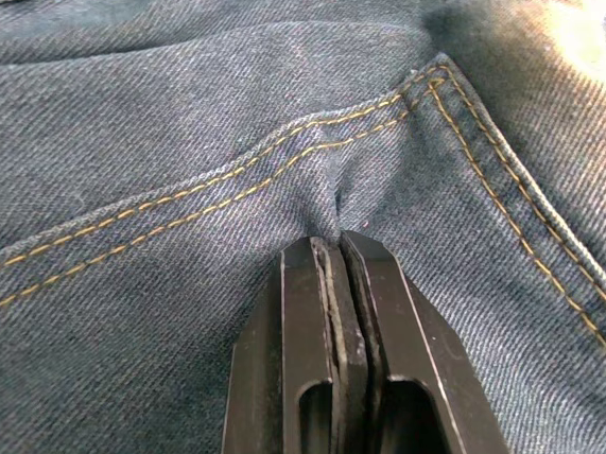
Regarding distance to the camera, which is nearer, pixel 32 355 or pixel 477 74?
pixel 32 355

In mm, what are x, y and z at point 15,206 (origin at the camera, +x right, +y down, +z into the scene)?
(-54, -4, 77)

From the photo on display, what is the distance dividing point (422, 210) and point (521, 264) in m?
0.024

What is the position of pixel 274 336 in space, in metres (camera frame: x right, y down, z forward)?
(-0.004, 0.017, 0.064)

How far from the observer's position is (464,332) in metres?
0.088

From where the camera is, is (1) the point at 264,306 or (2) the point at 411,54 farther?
(2) the point at 411,54

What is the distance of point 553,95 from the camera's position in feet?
0.285

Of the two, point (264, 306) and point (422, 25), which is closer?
point (264, 306)

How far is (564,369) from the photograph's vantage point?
8.5 centimetres

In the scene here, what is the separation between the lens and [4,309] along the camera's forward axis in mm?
73

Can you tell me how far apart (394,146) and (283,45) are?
0.037 metres

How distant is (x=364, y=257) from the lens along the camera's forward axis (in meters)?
0.078

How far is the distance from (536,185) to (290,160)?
54mm

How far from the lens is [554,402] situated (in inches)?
3.32

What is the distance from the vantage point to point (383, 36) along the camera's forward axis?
0.361 ft

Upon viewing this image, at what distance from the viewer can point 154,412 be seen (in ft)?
0.263

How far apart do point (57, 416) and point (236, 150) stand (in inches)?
2.45

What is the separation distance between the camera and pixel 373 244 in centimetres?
8.5

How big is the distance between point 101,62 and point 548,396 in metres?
0.114

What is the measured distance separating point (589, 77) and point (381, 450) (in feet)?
0.278

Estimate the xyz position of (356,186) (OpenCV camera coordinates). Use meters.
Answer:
(0.013, -0.010, 0.102)
